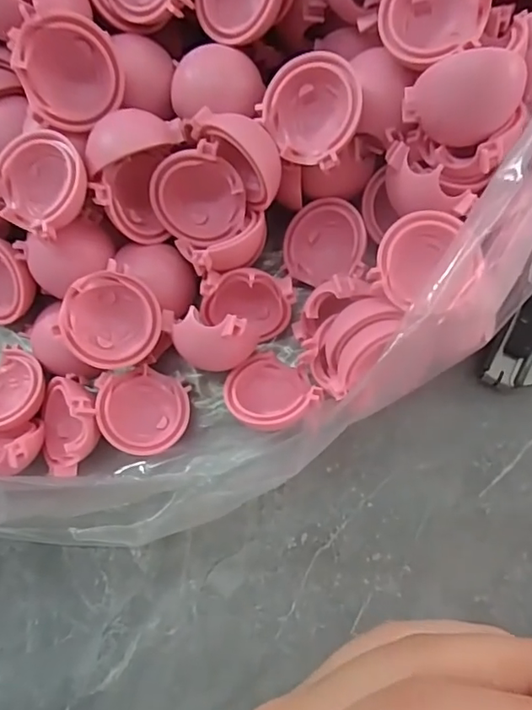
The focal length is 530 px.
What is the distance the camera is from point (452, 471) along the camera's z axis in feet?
0.595

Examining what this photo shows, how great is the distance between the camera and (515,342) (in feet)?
0.587

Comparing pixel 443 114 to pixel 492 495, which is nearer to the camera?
pixel 443 114

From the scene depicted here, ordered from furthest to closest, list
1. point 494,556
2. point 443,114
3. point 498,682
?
point 494,556, point 443,114, point 498,682

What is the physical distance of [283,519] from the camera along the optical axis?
0.181 m

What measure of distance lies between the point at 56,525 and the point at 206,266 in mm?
97

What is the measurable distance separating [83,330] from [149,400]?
3.5 cm

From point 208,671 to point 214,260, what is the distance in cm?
13.8

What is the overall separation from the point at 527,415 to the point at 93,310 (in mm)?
152

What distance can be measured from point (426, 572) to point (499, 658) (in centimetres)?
6.0

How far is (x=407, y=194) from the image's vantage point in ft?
0.537

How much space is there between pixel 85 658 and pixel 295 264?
15.5 centimetres

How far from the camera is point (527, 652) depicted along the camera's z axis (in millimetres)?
115

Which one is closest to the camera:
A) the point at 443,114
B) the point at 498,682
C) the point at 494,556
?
the point at 498,682

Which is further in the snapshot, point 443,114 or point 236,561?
point 236,561

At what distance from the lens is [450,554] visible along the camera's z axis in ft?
0.573

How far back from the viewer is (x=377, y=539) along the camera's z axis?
0.178 m

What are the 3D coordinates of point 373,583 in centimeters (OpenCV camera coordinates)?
(3.7, 7.9, 17.5)

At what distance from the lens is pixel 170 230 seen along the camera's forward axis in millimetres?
179

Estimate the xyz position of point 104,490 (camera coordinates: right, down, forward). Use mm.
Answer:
(-53, 45, 171)

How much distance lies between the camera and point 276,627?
0.173m

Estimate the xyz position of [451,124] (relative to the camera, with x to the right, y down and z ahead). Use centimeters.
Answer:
(5.2, -6.4, 15.3)
